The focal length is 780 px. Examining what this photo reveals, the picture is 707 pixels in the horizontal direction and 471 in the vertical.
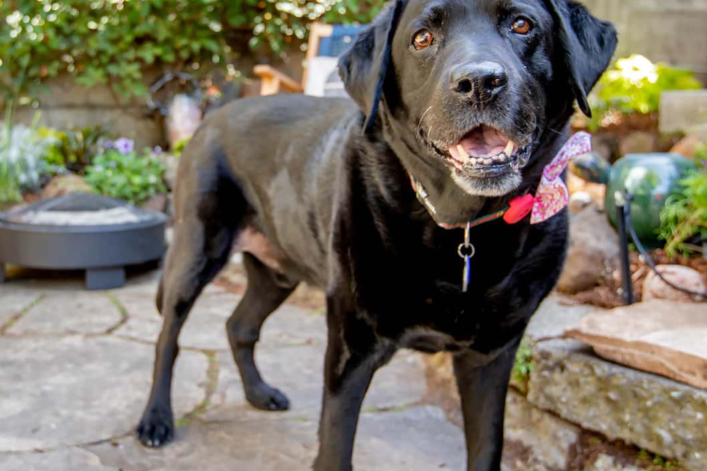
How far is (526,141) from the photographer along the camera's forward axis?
4.42 feet

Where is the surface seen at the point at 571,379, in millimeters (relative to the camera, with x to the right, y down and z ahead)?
(520, 341, 2022)

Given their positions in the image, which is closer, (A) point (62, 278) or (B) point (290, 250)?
(B) point (290, 250)

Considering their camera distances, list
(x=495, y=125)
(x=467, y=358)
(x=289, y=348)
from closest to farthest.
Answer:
(x=495, y=125), (x=467, y=358), (x=289, y=348)

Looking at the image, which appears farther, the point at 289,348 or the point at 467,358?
the point at 289,348

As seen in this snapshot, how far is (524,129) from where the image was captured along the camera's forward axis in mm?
1341

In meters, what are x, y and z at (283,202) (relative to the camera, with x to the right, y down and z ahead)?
(-0.18, -0.08, 1.95)

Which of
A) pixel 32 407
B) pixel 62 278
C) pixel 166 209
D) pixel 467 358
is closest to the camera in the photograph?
pixel 467 358

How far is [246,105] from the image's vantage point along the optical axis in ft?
7.35

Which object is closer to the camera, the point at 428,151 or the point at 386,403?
the point at 428,151

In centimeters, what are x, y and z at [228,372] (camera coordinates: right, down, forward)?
(-42, 45, 265)

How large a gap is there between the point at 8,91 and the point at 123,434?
3.56 meters

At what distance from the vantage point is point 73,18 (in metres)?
4.87

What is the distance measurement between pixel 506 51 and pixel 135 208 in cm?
280

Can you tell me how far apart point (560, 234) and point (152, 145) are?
13.7 ft

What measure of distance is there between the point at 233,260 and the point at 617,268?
2.35 m

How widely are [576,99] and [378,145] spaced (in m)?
0.38

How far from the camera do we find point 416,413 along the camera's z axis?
94.8 inches

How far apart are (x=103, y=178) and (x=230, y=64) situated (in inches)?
56.3

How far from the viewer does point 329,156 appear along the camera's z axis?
1.79 metres

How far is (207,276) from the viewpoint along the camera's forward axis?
217 cm

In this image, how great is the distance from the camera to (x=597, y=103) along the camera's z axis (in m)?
4.52

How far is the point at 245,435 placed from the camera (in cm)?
219
